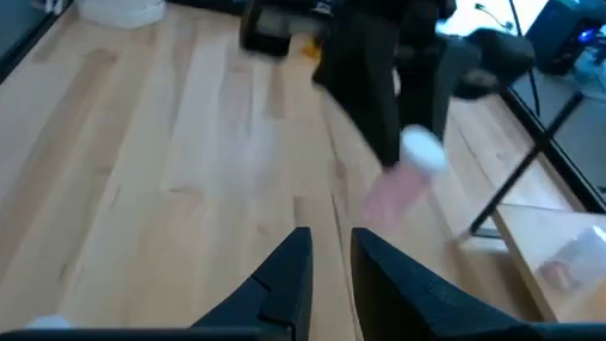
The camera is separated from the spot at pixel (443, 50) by 22.7 cm.
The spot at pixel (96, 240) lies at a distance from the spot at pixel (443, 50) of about 29.5 cm.
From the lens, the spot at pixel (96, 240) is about 31.7 cm away.
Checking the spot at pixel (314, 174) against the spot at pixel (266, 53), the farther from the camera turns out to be the spot at pixel (314, 174).
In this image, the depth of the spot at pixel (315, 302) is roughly 32.4 cm.
